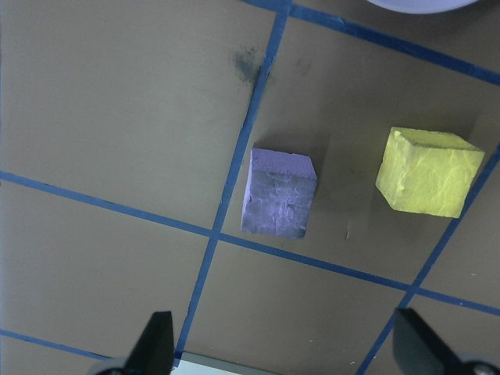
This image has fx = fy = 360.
distance from the purple block at pixel (278, 192) to the yellow block at pixel (429, 171)?
12.6 cm
Work out how far the purple block at pixel (278, 192) is from the camera's viewpoint.
31.3 cm
Check whether the width of the yellow block at pixel (429, 171) is under 10 cm. (Y/N)
Y
For my lab report, what is the width of the purple block at pixel (278, 192)?
5.9 cm
Depth reading at the yellow block at pixel (429, 171)?
30.0 cm
